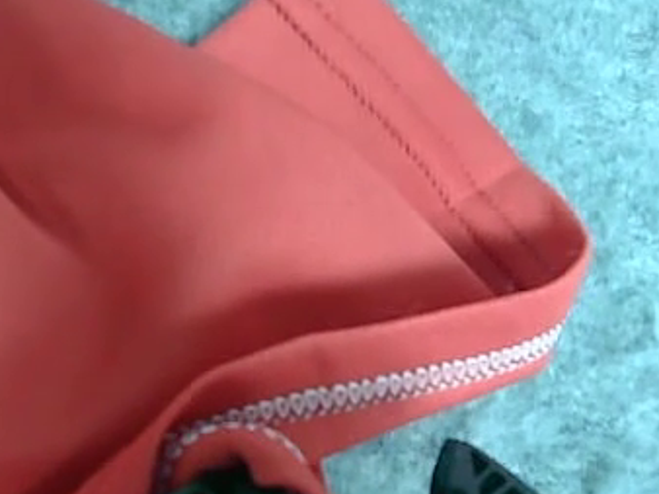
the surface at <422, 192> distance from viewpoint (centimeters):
18.1
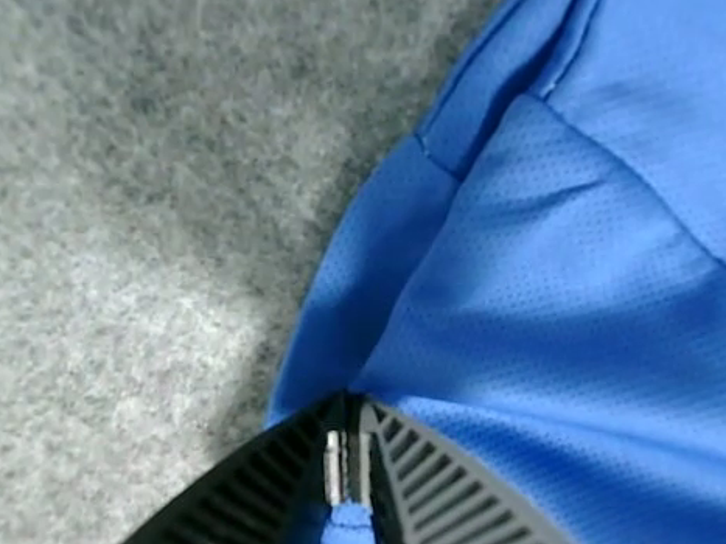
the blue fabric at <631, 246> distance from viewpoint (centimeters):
12.3
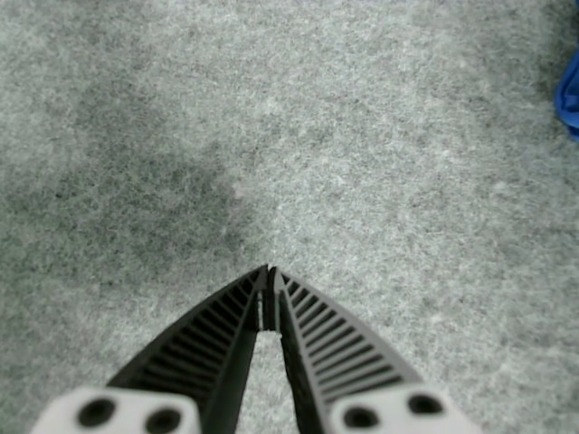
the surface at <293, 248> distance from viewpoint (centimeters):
15.7
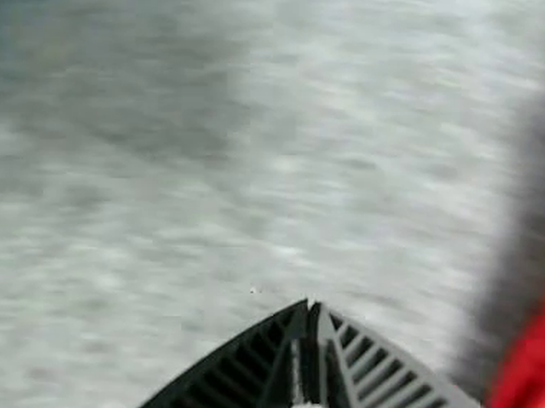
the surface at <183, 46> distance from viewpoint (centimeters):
15.8
